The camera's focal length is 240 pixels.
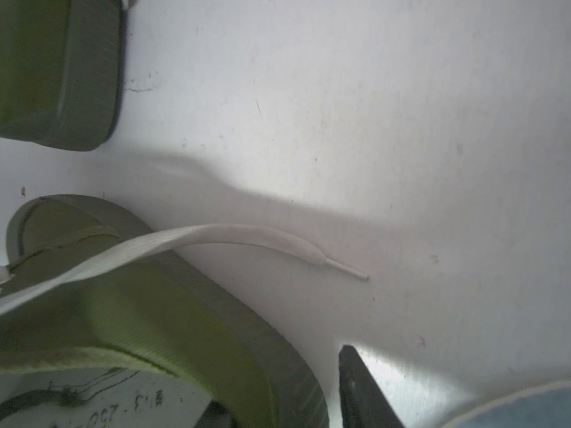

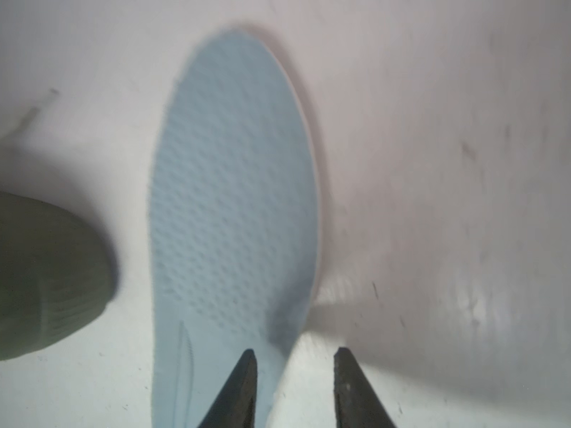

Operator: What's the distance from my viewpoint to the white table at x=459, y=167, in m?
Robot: 0.074 metres.
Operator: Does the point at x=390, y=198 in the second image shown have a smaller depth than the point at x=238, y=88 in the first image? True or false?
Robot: True.
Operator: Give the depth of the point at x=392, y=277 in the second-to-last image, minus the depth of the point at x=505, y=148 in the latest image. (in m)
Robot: 0.034 metres.
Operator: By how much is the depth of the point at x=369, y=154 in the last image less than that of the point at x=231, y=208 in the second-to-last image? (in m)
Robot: 0.051 metres.
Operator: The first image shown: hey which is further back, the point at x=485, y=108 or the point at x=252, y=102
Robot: The point at x=252, y=102.
